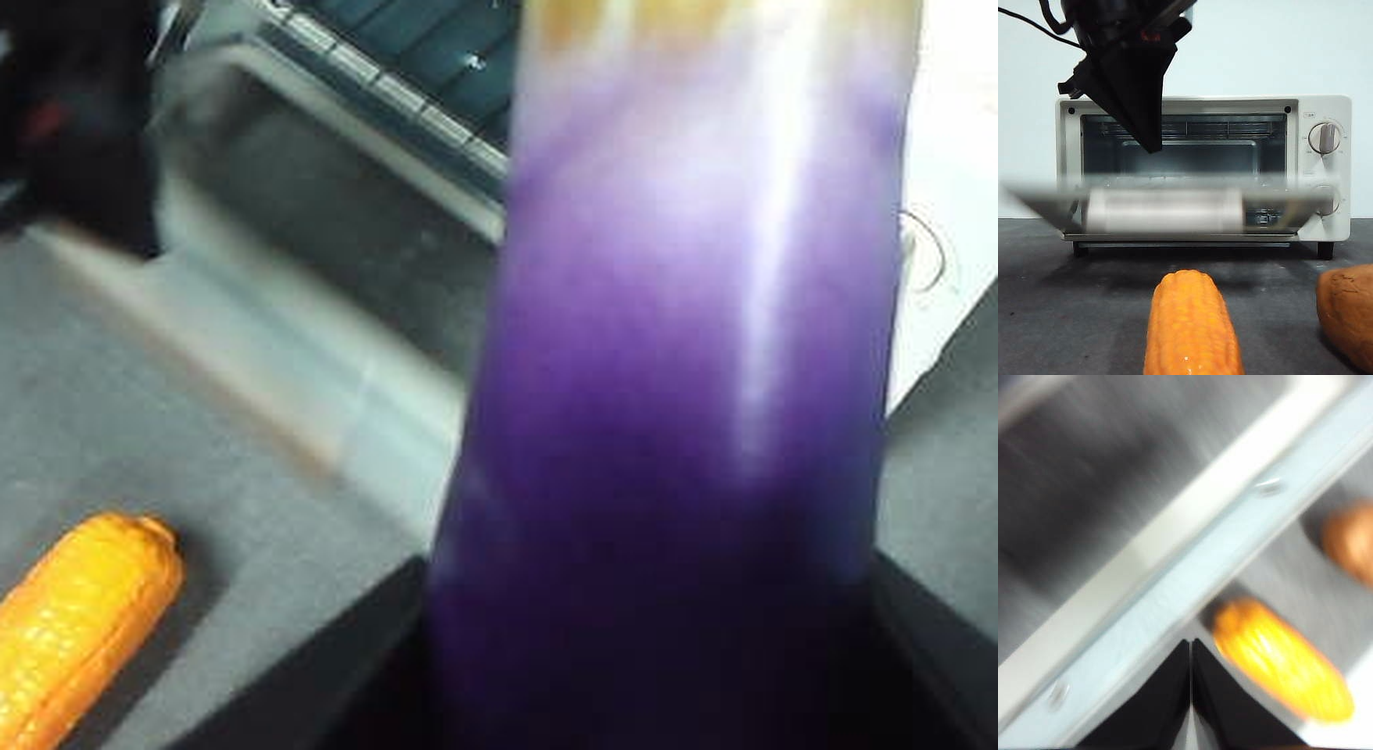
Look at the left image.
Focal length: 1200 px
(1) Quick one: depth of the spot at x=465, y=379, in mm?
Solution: 522
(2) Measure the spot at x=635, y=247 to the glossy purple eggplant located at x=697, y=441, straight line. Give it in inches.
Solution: 0.6
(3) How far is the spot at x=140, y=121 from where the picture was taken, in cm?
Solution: 32.2
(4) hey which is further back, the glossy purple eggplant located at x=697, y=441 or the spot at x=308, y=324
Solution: spot at x=308, y=324
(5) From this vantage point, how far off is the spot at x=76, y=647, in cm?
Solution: 41.9
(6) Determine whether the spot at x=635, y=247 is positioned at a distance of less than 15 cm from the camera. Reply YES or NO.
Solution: YES
